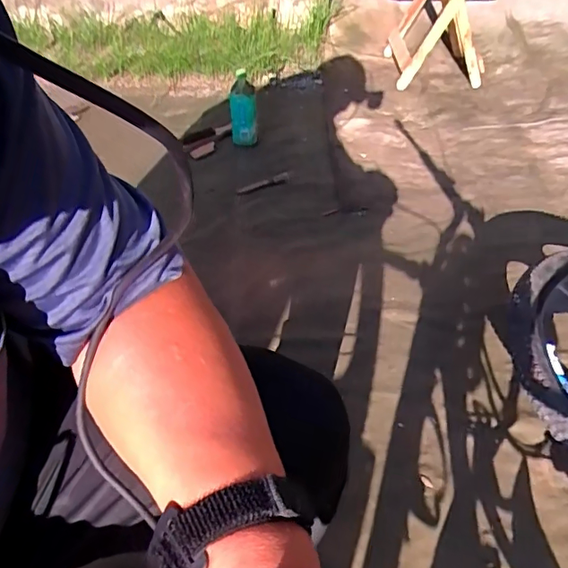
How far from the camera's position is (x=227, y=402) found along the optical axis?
28.5 centimetres

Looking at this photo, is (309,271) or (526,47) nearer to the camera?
(309,271)

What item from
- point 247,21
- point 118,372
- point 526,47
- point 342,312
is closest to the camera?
point 118,372

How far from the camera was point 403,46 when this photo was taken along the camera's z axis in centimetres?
196.8

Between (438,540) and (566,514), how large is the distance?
0.205 m

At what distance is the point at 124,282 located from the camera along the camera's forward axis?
0.979 feet

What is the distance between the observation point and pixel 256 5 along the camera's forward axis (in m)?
2.367

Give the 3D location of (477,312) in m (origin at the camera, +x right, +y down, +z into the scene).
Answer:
(0.388, 0.057, 1.048)

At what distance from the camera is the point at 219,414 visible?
27.8 centimetres

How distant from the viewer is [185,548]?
9.46 inches

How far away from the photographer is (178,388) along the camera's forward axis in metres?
0.288

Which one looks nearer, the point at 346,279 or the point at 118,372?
the point at 118,372

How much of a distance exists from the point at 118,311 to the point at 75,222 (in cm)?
6.8

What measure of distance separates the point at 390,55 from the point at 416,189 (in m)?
0.931

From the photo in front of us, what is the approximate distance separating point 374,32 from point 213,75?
726 mm

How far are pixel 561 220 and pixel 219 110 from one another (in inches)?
41.20

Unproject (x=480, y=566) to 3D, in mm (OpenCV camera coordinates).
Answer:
(279, 400, 739)

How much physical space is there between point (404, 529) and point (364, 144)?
1.129 m

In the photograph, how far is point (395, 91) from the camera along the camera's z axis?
6.447 feet

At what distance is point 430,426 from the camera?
2.968 feet

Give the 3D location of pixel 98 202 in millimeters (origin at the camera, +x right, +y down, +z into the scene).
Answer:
(-98, -43, 276)

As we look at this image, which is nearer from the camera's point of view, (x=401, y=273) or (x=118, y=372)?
(x=118, y=372)

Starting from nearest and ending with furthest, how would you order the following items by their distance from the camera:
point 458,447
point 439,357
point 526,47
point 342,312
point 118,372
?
point 118,372
point 458,447
point 439,357
point 342,312
point 526,47
